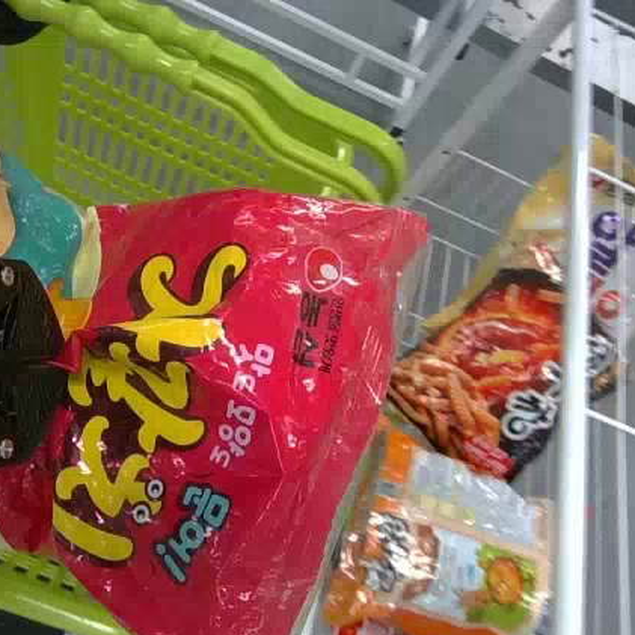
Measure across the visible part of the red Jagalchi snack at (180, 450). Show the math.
Actual span ≈ 13.9 cm
Endpoints: (117, 619), (277, 194)
Apparent span = √((277 - 117)² + (619 - 194)²) = 454 px
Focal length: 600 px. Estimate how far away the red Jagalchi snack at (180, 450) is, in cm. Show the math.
Distance = focal length · actual span / apparent span = 600 · 13.9 / 454 = 18.4 cm
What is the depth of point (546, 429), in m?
0.527
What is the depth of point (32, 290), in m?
0.156
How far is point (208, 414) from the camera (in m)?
0.170
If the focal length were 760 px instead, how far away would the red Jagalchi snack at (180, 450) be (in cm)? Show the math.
Distance = focal length · actual span / apparent span = 760 · 13.9 / 454 = 23.3 cm
